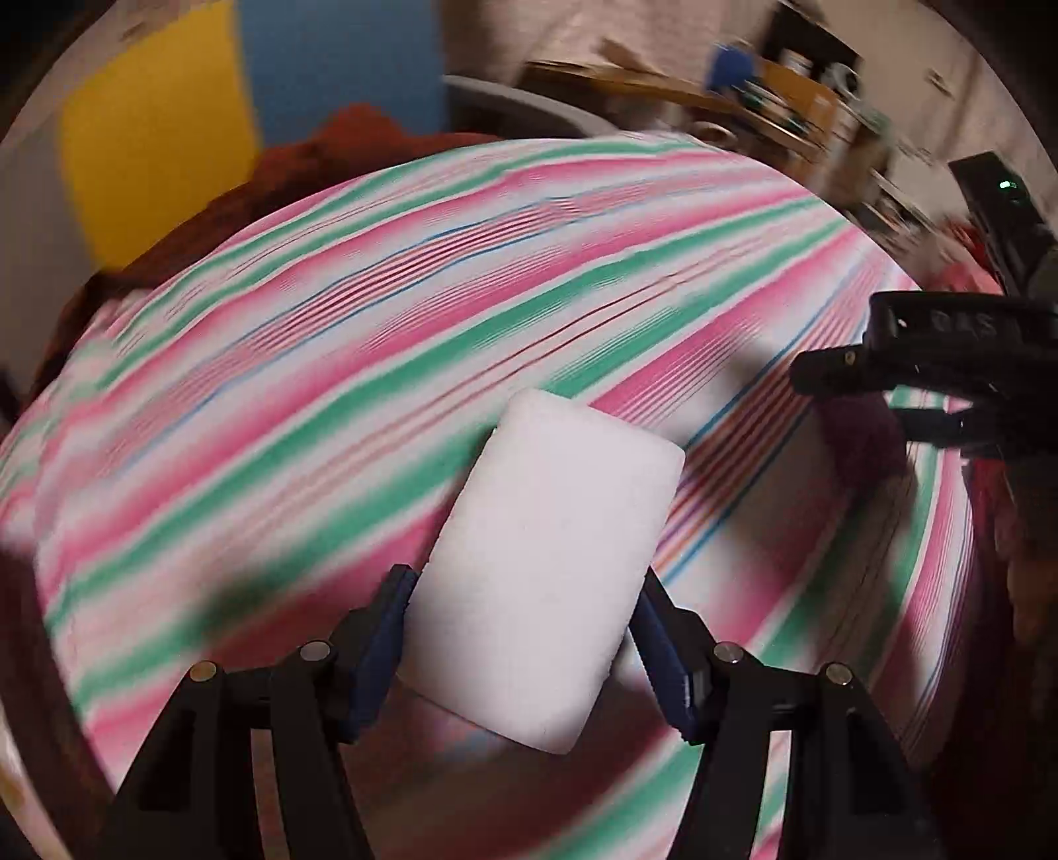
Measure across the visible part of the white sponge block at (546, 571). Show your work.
Real size ≈ 5.8 cm
Edge pixels: (443, 528), (633, 607)
Size in pixels = √((633 - 443)² + (607 - 528)²) = 206 px
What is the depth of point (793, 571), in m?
0.127
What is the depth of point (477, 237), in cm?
20.9
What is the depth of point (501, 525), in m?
0.113
